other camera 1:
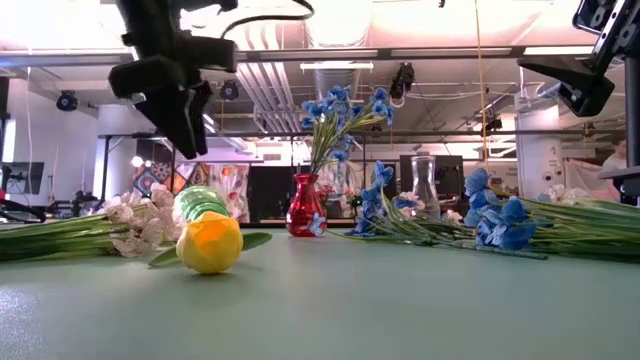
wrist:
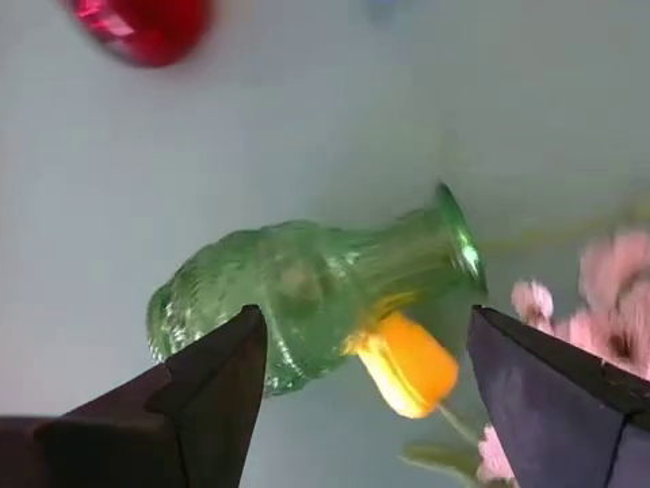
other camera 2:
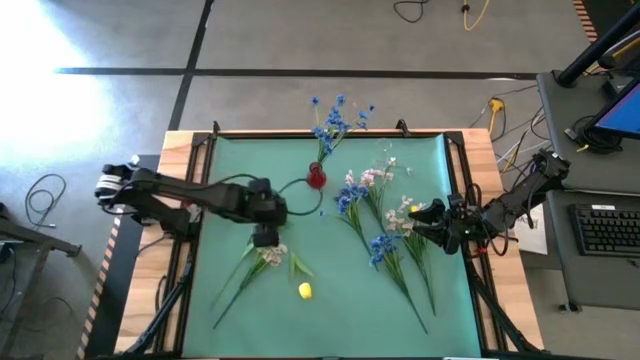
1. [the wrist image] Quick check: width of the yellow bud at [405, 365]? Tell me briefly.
Something like 41mm.
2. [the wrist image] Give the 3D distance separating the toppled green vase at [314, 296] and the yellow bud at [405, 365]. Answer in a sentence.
I'd say 49mm.
